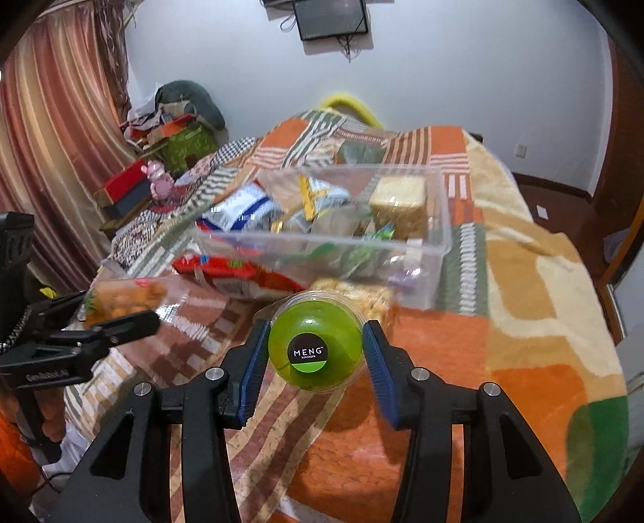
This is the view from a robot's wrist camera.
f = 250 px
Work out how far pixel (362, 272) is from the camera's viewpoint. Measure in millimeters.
About 198 millimetres
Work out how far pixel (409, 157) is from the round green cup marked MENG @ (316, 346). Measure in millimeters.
About 605 millimetres
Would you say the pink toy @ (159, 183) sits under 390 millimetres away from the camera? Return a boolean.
False
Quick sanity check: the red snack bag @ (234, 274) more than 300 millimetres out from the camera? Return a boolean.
False
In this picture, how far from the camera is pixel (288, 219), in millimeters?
About 259 millimetres
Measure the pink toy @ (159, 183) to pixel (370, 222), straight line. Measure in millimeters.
About 1090 millimetres
